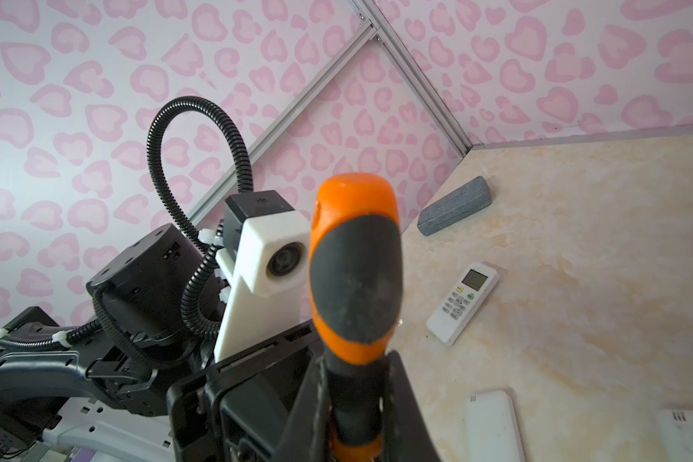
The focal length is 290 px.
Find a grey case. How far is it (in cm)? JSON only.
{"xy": [469, 197], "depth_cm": 57.6}
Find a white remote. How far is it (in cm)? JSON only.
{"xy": [478, 279], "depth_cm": 45.1}
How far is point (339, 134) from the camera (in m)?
0.74
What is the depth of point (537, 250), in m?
0.43
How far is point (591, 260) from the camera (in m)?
0.36
